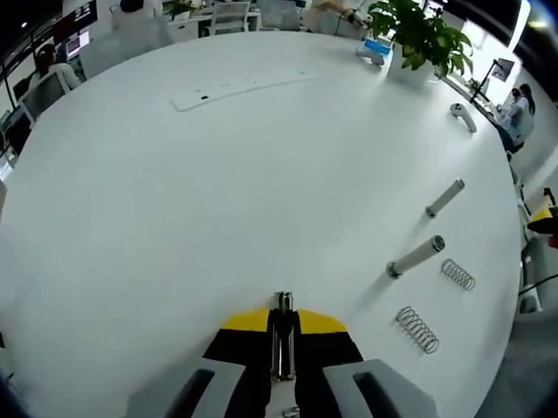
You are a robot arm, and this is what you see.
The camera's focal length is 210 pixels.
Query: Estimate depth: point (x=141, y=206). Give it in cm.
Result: Estimated at 16.2 cm.
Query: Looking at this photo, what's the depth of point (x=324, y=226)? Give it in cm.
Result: Close to 17.3 cm.
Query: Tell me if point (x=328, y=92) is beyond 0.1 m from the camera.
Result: Yep.
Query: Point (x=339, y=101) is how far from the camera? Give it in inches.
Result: Around 12.3 in.
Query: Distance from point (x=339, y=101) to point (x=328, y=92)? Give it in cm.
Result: Around 3.3 cm, point to point.
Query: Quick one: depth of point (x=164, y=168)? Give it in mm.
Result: Roughly 189 mm from the viewpoint.
